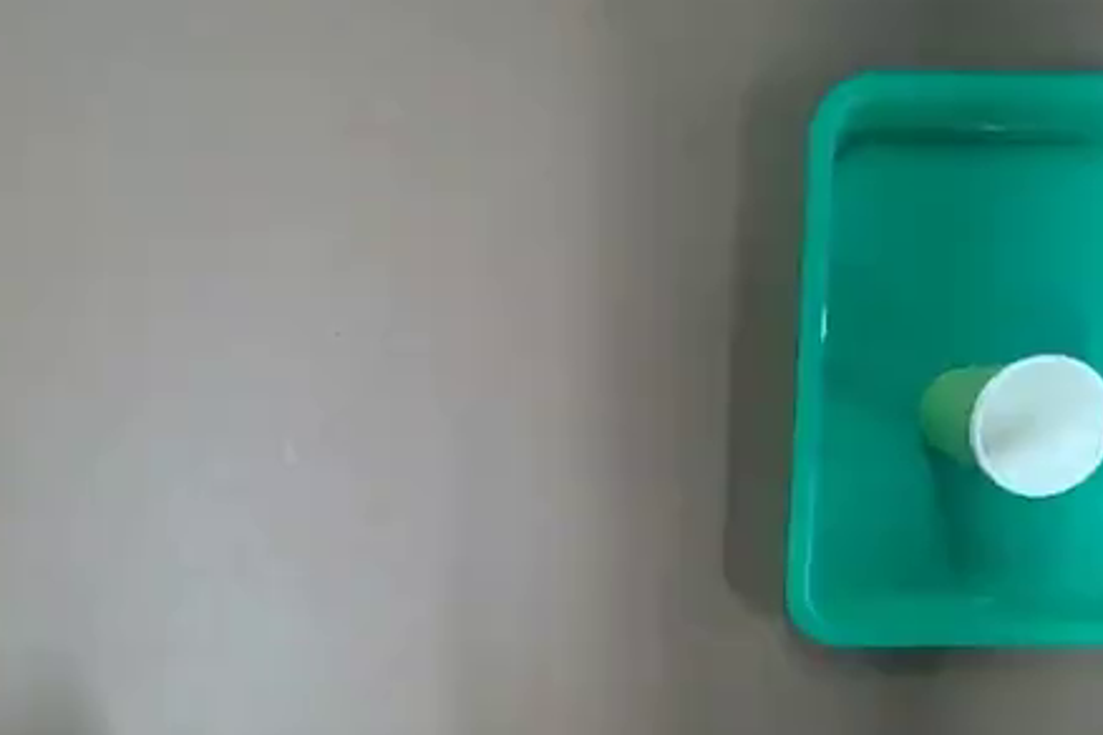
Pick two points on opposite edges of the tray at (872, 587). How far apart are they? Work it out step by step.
Actual size ≈ 33.6 cm
Opposite edges: (1012, 647), (1043, 74)
Size in the image = √((1043 − 1012)² + (647 − 74)²) = 574 px
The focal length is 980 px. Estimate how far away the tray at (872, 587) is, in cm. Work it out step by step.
Distance = focal length × actual size ÷ size in the image = 980 × 33.6 ÷ 574 = 57.4 cm
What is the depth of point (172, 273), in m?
0.583
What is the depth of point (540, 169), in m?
0.575
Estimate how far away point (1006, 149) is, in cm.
57.6
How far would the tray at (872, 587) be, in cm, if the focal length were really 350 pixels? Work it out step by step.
Distance = focal length × actual size ÷ size in the image = 350 × 33.6 ÷ 574 = 20.5 cm
